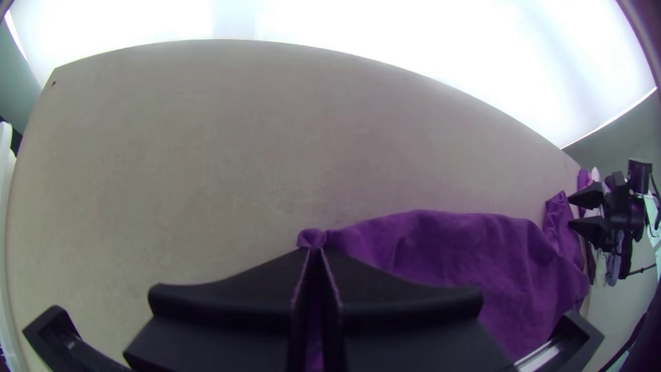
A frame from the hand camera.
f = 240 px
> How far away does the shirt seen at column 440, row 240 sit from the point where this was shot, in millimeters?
144 millimeters
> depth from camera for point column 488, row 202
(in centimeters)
17.9 centimeters
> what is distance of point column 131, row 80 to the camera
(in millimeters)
130 millimeters
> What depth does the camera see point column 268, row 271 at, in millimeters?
70 millimeters
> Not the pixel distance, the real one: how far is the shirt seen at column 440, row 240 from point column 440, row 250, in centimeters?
0.7 centimeters
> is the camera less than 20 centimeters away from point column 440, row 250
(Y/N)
Y
